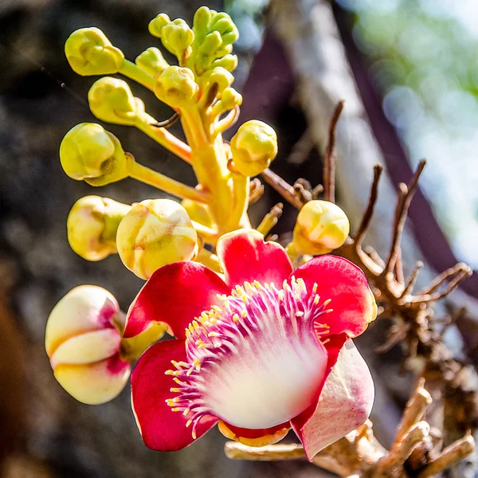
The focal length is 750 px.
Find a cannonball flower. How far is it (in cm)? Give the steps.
Position in the image: (253, 349)
Endpoints: (136, 366), (375, 315)
Size in the image = √((375 - 136)² + (366 - 315)²) = 244 px
Real size ≈ 9.2 cm
Depth = focal length × real size / size in the image = 750 × 9.2 / 244 = 28.3 cm
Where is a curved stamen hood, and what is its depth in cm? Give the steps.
Position in the image: (253, 357)
Endpoints: (185, 414), (328, 301)
Size in the image = √((328 - 185)² + (414 - 301)²) = 182 px
Real size ≈ 6.7 cm
Depth = focal length × real size / size in the image = 750 × 6.7 / 182 = 27.6 cm
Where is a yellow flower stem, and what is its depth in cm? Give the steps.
Position in the image: (209, 167)
Endpoints: (190, 108), (230, 229)
Size in the image = √((230 - 190)² + (229 - 108)²) = 127 px
Real size ≈ 5.9 cm
Depth = focal length × real size / size in the image = 750 × 5.9 / 127 = 34.8 cm
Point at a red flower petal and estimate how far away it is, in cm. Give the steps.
Position in the image: (339, 402)
Endpoints: (309, 458), (362, 358)
Size in the image = √((362 - 309)² + (458 - 358)²) = 113 px
Real size ≈ 4.0 cm
Depth = focal length × real size / size in the image = 750 × 4.0 / 113 = 26.5 cm
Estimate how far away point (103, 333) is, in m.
0.335
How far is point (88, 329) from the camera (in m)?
0.333
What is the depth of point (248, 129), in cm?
31.5
